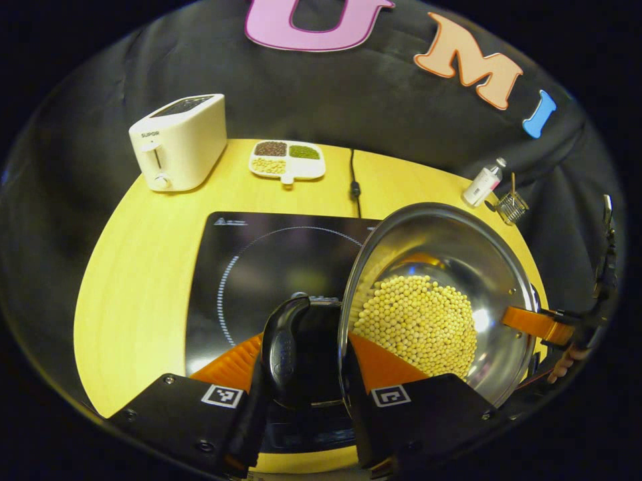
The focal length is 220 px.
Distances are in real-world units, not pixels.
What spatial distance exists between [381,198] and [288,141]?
265 millimetres

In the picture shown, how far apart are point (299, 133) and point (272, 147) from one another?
9.2 centimetres

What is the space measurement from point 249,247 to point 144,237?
0.192m

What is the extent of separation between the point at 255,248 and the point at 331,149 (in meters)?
0.387

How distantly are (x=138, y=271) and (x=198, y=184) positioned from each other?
198 mm

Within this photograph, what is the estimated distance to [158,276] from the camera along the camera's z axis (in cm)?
22.2

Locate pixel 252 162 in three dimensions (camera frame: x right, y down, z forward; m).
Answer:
(-0.133, -0.175, 0.380)

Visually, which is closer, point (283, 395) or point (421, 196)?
point (283, 395)

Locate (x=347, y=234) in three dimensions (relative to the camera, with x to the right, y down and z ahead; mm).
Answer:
(34, -8, 272)

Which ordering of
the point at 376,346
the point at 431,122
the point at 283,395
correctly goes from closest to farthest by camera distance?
the point at 283,395
the point at 376,346
the point at 431,122

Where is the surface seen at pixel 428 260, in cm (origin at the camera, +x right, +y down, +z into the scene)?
(11.8, 2.4, 21.2)

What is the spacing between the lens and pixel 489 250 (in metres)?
0.185

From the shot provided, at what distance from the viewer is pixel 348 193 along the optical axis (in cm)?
39.8

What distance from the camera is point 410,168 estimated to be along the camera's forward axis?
52.5 centimetres

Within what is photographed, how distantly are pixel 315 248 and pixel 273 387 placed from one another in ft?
0.605

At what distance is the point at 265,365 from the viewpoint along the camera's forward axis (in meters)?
0.088

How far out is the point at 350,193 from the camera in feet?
1.302

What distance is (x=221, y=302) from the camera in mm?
190

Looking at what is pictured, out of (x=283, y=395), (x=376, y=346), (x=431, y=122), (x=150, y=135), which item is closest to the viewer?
(x=283, y=395)

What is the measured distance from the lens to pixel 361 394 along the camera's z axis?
0.065 meters

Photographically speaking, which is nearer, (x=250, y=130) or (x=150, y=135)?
(x=150, y=135)

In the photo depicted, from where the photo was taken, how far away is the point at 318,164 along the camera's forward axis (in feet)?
1.377

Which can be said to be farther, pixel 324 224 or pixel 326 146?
pixel 326 146
